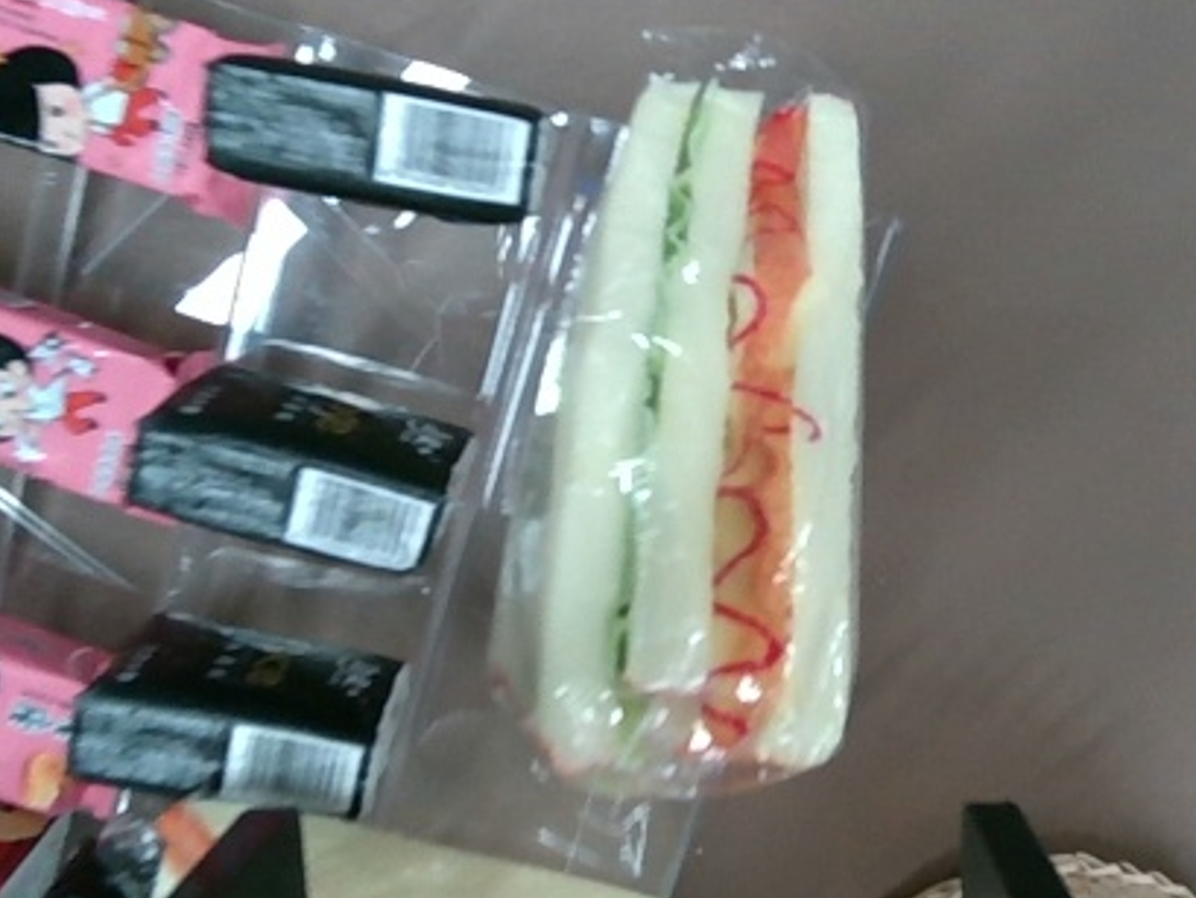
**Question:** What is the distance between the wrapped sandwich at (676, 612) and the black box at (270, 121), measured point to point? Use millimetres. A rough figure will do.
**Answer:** 153 mm.

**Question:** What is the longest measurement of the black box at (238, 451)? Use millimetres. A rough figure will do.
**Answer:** 73 mm.

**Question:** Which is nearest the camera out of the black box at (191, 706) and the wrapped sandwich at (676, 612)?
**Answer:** The wrapped sandwich.

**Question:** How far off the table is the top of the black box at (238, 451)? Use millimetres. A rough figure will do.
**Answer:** 145 mm.

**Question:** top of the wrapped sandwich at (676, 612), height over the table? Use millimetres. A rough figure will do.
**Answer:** 256 mm.

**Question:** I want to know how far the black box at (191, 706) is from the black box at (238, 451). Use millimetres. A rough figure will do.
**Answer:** 69 mm.

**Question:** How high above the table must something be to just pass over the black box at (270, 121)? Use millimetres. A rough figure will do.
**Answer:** 145 mm.

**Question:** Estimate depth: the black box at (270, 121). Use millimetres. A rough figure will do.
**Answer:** 250 mm.

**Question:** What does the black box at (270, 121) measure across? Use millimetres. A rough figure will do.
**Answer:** 27 mm.

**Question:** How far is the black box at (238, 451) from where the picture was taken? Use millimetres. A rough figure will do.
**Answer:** 266 mm.

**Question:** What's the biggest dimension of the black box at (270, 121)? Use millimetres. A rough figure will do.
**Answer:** 73 mm.

